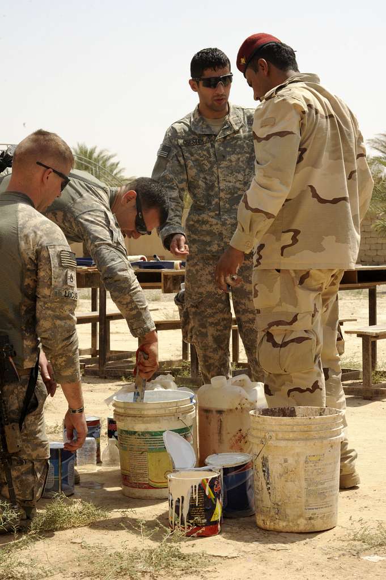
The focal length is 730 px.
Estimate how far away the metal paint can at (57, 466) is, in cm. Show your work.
Edge pixels: (62, 442), (55, 496)
True size ≈ 28.9 cm
Size in pixels = √((62 - 55)² + (496 - 442)²) = 54 px
Distance = focal length × true size / size in pixels = 730 × 28.9 / 54 = 390.7 cm
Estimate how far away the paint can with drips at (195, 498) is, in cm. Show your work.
Edge pixels: (195, 468), (195, 537)
True size ≈ 30.2 cm
Size in pixels = 537 - 468 = 69 px
Distance = focal length × true size / size in pixels = 730 × 30.2 / 69 = 319.5 cm
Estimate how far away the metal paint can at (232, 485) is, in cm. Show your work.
Edge pixels: (229, 452), (229, 518)
True size ≈ 31.5 cm
Size in pixels = 518 - 452 = 66 px
Distance = focal length × true size / size in pixels = 730 × 31.5 / 66 = 348.4 cm
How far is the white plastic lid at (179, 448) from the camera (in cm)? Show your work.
Edge pixels: (170, 430), (186, 470)
True size ≈ 20.6 cm
Size in pixels = √((186 - 170)² + (470 - 430)²) = 43 px
Distance = focal length × true size / size in pixels = 730 × 20.6 / 43 = 349.7 cm
